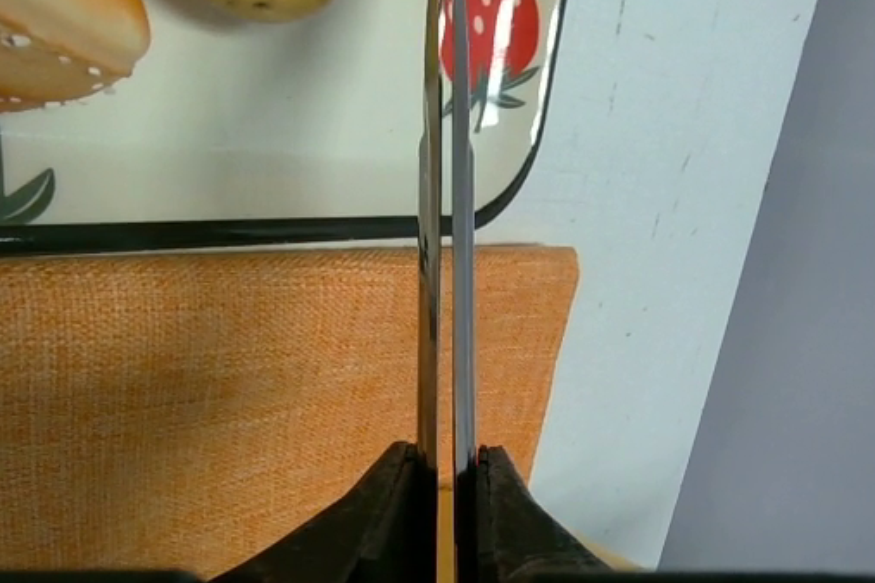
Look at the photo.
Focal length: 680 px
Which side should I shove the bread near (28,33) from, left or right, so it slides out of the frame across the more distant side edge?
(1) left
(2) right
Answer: 1
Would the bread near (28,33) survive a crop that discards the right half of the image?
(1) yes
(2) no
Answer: 1
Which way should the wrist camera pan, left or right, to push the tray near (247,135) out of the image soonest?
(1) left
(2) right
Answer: 2
